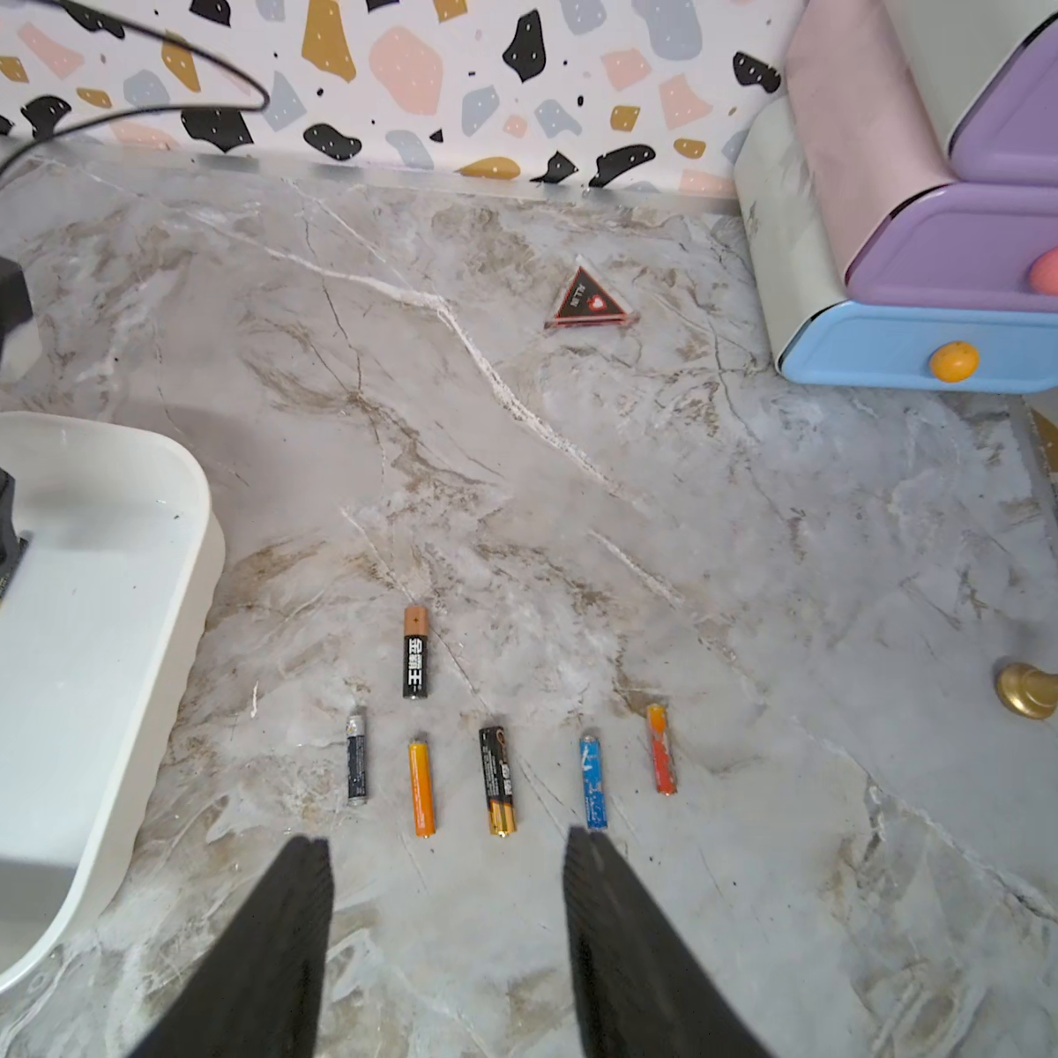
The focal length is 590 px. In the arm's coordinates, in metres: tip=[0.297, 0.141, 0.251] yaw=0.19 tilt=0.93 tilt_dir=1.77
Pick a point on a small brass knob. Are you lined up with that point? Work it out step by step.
Small brass knob: at (1050, 685)
Where the gripper would land if it went straight down: (455, 850)
Offset right in the picture ≈ 0.322 m
Offset up in the picture ≈ 0.079 m
Picture right, in the arm's axes = (cos(yaw), sin(yaw)) = (cos(0.19), sin(0.19)) = (0.982, 0.189)
Picture up, in the arm's axes = (-sin(yaw), cos(yaw)) = (-0.189, 0.982)
Move = offset right × picture right + offset up × picture up = 0.322 × (0.982, 0.189) + 0.079 × (-0.189, 0.982) = (0.301, 0.138) m
Goal = tip + move = (0.297, 0.141) + (0.301, 0.138) = (0.598, 0.279) m
Distance to move = √(0.301² + 0.138²) = 0.331 m
Lined up (within 0.02 m)? 0.331 ≥ 0.02, so no
